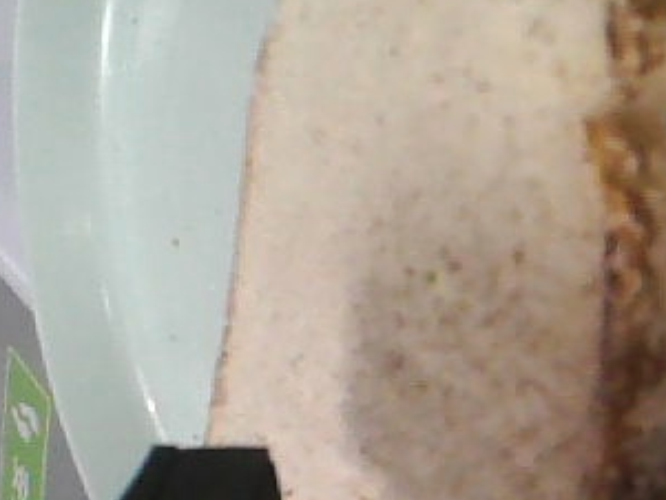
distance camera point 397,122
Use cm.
13.6 centimeters
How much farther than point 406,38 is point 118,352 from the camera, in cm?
13.2 centimeters
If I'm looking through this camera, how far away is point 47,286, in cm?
26.7 centimeters
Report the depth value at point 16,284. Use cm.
34.2 centimeters
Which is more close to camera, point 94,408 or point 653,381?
point 653,381
